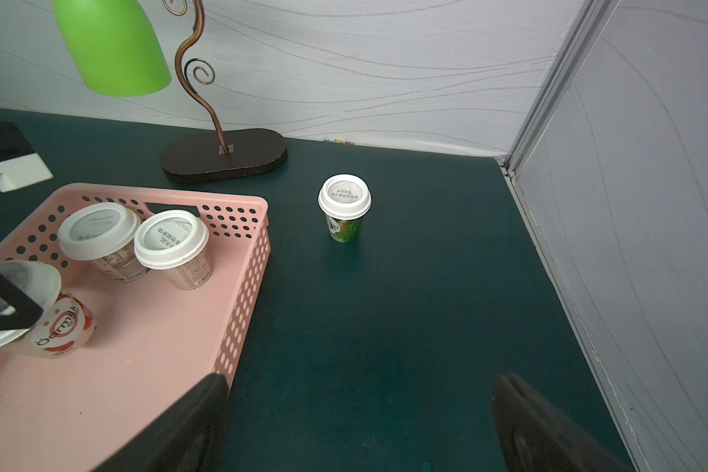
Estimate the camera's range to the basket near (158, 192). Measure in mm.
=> 342 mm.
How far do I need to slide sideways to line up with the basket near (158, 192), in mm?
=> Left: 248 mm.
